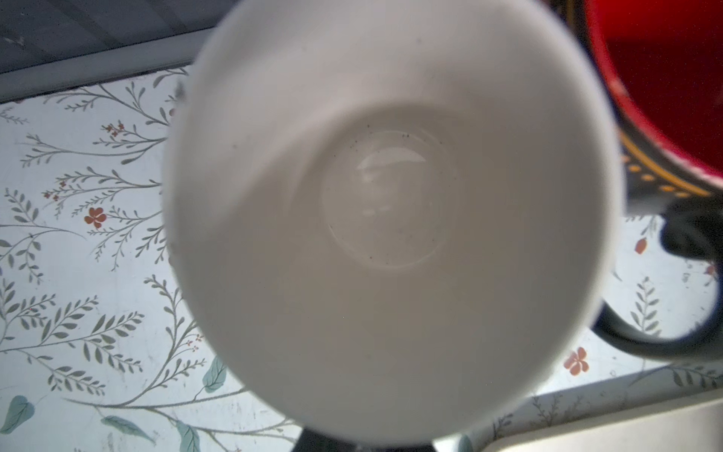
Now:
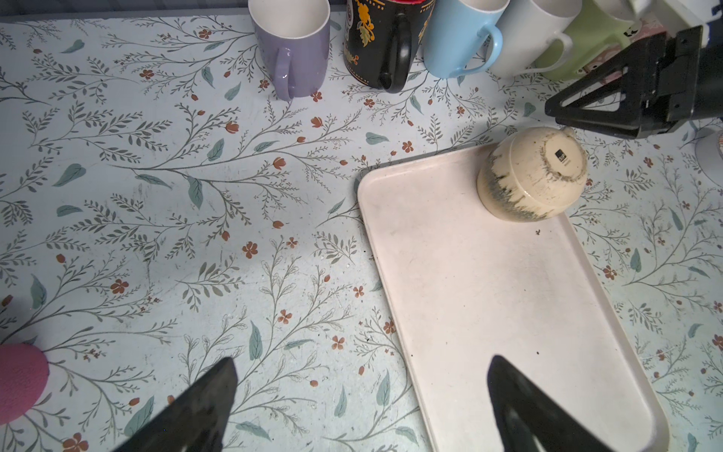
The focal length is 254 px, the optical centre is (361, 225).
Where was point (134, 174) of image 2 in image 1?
[99, 415]
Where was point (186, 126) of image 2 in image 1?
[165, 323]
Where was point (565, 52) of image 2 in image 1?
out of view
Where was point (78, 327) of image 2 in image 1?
out of view
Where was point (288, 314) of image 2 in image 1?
out of view
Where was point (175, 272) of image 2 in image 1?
out of view
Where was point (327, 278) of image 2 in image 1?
out of view
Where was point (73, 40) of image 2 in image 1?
out of view
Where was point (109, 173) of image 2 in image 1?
[65, 413]
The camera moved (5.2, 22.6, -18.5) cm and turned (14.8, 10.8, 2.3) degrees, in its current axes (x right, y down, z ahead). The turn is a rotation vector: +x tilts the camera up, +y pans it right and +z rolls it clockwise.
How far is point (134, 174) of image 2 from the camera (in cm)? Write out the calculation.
Match in image 1: (99, 415)
Lens distortion: small, but non-square pixels can throw off triangulation
Depth by eye ~ 28.8 cm
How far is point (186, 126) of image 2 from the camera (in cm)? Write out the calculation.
Match in image 1: (165, 323)
Lens distortion: small
Corrected for the turn = (165, 323) rotated by (-14.8, -10.8, -2.3) degrees = (32, 456)
Parallax in y = 456 - 126 = 330 px
Pixels from centre = 456 - 225 = 231 px
Depth = (focal length * move down - pixels from centre * move ahead) / parallax = (254 * 22.6 - 231 * (-18.5)) / 330 = (5740.4 - (-4273.5)) / 330 = 10013.9 / 330 = 30.3 cm
